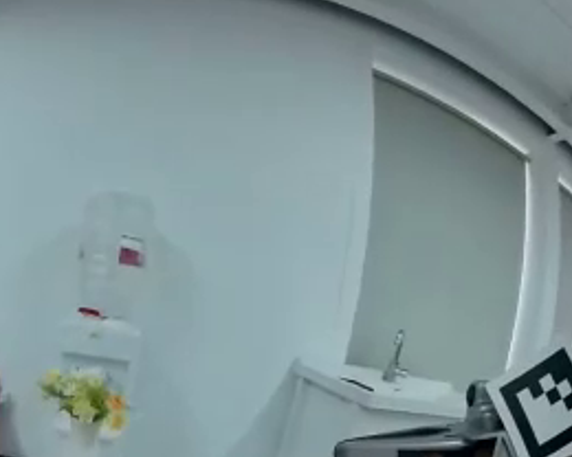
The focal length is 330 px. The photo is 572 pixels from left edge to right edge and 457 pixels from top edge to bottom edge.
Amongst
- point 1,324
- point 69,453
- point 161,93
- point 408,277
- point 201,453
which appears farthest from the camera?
point 408,277

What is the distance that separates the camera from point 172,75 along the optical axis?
60.05 inches

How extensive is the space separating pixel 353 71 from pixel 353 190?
65.4 centimetres

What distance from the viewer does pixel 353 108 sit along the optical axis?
1837mm

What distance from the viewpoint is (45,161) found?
1.230m

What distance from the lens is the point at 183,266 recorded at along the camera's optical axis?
136.2 cm

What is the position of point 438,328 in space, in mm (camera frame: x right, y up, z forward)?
(844, -475, 1844)

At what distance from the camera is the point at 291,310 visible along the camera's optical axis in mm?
1509

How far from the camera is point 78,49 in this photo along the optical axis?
1.399 metres

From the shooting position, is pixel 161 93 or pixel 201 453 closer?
pixel 201 453

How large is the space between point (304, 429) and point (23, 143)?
5.780ft

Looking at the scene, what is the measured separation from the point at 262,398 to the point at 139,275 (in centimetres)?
79.2

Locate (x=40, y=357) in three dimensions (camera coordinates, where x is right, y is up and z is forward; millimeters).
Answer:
(-990, -490, 1043)

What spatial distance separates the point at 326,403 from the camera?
1226 mm

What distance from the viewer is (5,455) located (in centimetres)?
86.0

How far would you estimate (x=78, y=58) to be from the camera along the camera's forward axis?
1389 millimetres

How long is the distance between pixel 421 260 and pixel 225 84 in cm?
126.0

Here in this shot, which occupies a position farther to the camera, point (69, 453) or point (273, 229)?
point (273, 229)

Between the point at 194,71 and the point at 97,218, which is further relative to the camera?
the point at 194,71

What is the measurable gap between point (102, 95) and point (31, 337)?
113.9 centimetres

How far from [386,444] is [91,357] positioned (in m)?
0.992

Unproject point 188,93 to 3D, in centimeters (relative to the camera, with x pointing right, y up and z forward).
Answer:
(-39.5, 63.0, 153.1)

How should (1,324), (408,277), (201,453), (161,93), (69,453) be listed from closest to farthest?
(69,453) < (1,324) < (201,453) < (161,93) < (408,277)
